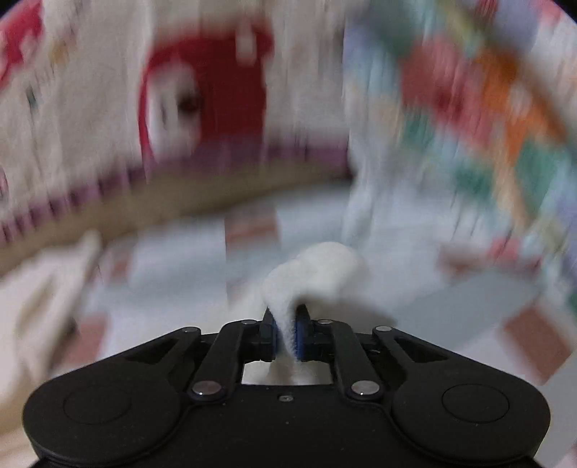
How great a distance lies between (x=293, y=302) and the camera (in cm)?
12.5

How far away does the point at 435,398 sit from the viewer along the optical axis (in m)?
0.05

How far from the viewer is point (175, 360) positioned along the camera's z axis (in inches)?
2.62

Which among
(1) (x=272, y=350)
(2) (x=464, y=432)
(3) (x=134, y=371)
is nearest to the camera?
(2) (x=464, y=432)

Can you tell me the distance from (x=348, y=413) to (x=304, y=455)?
15 millimetres

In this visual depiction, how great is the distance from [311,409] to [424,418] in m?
0.03

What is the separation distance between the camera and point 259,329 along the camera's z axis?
10.0 cm

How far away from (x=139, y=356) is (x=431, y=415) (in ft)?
0.26

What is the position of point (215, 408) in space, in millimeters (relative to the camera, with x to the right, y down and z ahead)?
(-17, 35, 50)

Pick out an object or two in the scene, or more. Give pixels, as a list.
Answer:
- white garment (314, 270)

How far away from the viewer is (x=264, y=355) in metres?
0.09

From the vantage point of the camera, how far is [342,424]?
0.05 meters

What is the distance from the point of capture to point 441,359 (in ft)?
0.22

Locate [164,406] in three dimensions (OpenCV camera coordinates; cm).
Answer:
(-2.8, 3.5, 4.6)

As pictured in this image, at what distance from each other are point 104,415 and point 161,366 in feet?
0.08

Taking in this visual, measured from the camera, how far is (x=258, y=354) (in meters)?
0.09

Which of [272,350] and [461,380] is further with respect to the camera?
[272,350]
